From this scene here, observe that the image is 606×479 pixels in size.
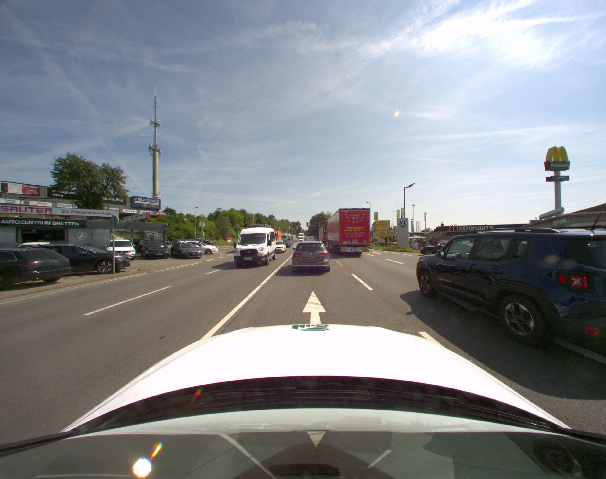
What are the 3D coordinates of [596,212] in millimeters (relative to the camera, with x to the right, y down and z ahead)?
(21072, -1840, 16542)

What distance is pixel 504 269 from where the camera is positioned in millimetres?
3465

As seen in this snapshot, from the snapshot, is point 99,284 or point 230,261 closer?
point 99,284

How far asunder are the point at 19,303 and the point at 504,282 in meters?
11.4

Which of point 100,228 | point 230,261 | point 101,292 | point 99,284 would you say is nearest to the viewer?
point 101,292

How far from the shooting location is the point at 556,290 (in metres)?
2.72

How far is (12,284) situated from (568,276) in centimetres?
1463

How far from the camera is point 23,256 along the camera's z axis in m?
8.18

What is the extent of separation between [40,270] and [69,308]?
4.65 metres

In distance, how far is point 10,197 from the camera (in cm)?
4574

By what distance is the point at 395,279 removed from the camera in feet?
27.1

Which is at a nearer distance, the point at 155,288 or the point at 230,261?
the point at 155,288

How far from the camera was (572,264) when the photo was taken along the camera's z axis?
2666mm

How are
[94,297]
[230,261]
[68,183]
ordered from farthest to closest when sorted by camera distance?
[68,183] → [230,261] → [94,297]

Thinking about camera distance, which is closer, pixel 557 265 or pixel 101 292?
pixel 557 265

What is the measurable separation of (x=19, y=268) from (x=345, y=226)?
16979mm

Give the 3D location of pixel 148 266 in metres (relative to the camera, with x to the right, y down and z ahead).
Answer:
(-10.80, 1.90, 15.38)

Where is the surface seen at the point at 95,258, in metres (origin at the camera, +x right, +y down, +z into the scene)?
(-10.74, 0.99, 11.49)

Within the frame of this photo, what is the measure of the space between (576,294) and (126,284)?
12020 mm

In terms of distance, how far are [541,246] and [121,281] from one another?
13051mm

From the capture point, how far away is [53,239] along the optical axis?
84.6ft

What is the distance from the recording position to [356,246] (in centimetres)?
2079

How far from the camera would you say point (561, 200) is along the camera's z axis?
29.9 metres
